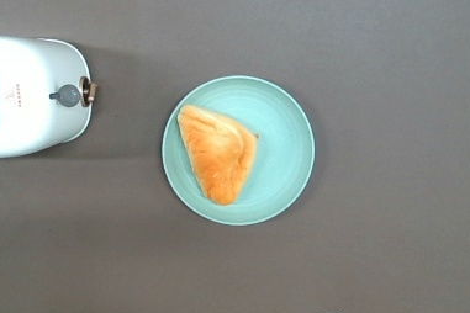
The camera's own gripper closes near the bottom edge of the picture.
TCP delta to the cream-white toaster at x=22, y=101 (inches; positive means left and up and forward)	7.3, 2.3, 13.3
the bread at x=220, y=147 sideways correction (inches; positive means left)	-0.7
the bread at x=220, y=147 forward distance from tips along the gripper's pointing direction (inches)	17.6
